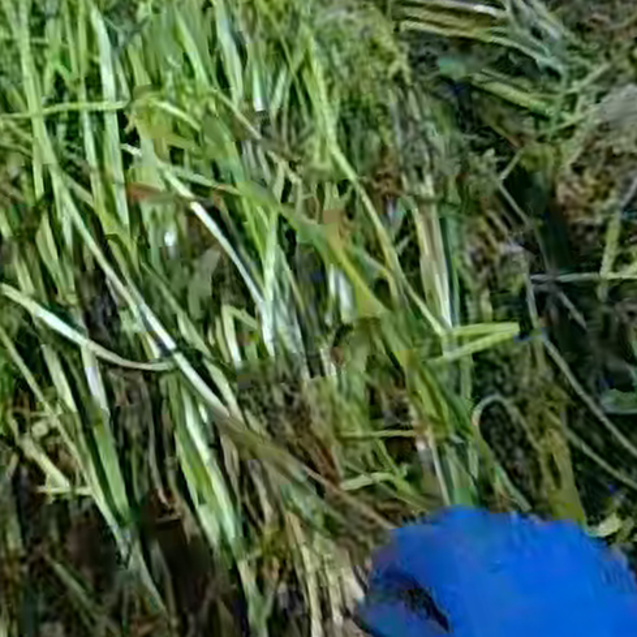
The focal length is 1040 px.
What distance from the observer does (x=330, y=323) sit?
507 mm

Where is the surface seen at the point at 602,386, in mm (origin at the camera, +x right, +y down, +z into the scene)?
(208, 46, 804)

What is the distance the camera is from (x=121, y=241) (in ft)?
1.663

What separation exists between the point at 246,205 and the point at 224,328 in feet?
0.215

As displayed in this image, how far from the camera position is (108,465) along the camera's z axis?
1.565ft

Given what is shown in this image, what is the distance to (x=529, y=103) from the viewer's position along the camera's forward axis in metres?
0.885

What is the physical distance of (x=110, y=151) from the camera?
1.746 feet

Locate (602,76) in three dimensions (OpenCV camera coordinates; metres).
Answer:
(0.242, -0.208, 0.888)

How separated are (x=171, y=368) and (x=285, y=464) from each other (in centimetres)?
6.8

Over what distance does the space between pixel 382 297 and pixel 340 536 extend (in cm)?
11.9

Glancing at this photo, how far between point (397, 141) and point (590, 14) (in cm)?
38.8

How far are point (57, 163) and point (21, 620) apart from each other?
0.731 feet

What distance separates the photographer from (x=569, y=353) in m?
0.809

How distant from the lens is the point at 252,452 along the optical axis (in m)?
0.476

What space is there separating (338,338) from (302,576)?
0.353ft

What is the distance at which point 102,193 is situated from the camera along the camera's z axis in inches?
20.55

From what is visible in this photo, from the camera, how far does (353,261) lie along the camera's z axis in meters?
0.533

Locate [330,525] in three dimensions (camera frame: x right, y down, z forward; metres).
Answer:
(0.004, 0.089, 0.476)
